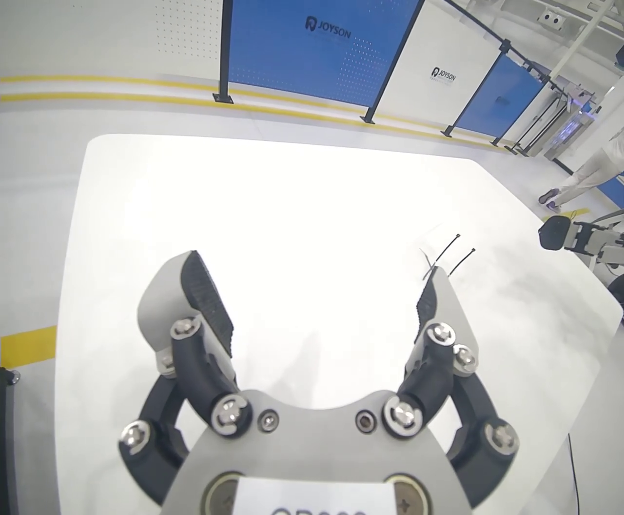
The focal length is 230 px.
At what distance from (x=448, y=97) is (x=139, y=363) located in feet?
11.656

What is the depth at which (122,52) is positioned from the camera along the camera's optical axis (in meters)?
1.357

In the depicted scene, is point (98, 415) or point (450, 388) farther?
point (98, 415)

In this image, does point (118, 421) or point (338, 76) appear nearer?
point (118, 421)

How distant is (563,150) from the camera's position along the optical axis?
11.322 feet

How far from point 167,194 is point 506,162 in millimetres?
4411

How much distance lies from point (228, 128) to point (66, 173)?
38.82 inches

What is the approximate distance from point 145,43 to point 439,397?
87.36 inches

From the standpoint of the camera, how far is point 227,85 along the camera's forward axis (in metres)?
1.695

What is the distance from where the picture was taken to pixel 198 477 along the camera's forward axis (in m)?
0.045

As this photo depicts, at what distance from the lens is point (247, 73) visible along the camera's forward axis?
1734 mm

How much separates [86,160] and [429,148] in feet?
9.868

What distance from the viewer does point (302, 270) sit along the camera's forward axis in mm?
275

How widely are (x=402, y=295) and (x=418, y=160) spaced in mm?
464

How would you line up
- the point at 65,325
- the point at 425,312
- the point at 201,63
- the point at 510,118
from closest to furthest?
the point at 425,312 → the point at 65,325 → the point at 201,63 → the point at 510,118

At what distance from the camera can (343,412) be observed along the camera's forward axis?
5.9 cm

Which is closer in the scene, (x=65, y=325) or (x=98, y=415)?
(x=98, y=415)

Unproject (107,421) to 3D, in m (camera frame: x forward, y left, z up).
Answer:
(0.142, 0.138, -0.108)

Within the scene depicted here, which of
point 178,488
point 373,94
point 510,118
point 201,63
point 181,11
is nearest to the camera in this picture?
point 178,488

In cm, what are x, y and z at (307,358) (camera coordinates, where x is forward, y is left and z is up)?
(21.2, 0.8, -9.2)

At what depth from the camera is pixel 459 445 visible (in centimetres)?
6.4

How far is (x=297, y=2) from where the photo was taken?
1.478 metres

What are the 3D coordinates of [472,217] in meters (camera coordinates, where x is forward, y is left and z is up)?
(0.504, -0.341, 0.088)
